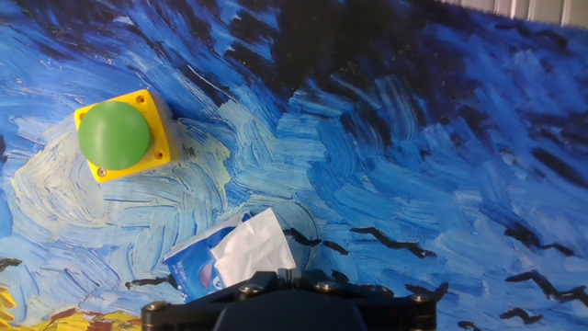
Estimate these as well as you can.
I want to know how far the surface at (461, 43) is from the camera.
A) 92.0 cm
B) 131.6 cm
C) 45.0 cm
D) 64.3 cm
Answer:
C
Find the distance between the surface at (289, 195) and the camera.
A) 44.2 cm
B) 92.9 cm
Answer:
A
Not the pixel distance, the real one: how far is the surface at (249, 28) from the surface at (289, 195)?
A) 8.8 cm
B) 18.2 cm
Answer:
B
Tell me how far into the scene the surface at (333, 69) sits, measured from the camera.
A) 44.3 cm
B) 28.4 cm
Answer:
A
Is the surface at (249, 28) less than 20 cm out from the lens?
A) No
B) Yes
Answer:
A
